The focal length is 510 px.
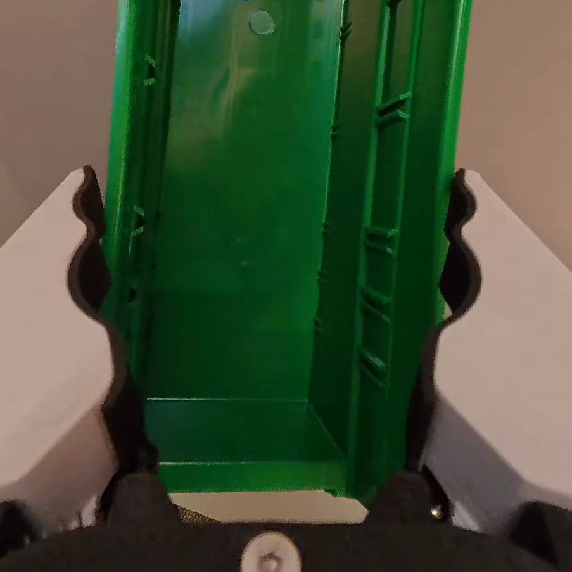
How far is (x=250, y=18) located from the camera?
0.672 ft

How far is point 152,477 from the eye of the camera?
0.211 ft

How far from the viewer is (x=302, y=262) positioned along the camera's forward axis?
0.23m

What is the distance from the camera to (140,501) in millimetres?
62

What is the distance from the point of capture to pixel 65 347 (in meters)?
0.08

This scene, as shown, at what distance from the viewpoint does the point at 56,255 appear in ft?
0.31

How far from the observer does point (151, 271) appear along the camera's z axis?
0.20m

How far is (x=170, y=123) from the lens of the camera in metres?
0.23
